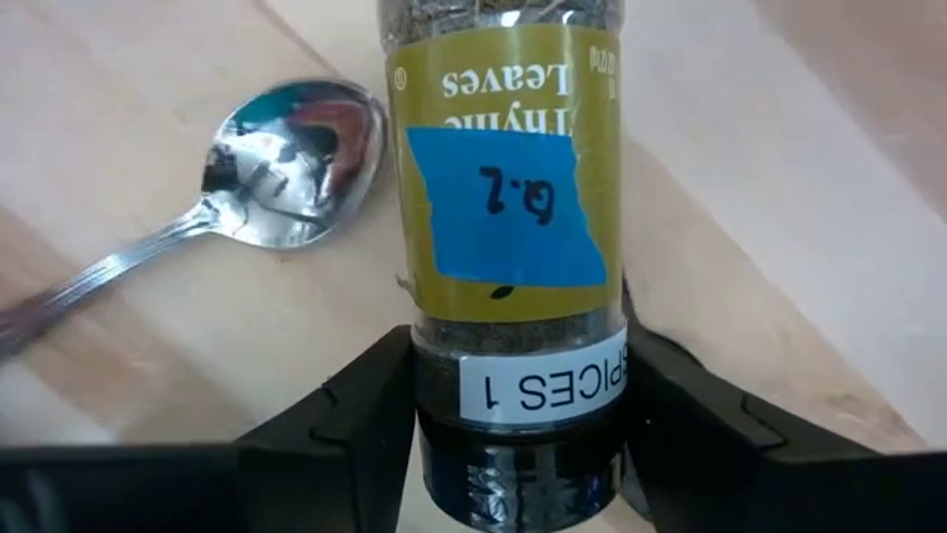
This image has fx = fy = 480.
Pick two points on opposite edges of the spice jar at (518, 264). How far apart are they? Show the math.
Real size ≈ 3.7 cm
Endpoints: (409, 266), (620, 263)
Size in the image = √((620 - 409)² + (266 - 263)²) = 211 px
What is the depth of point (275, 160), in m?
0.114
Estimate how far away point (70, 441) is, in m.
0.154
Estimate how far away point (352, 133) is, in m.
0.112
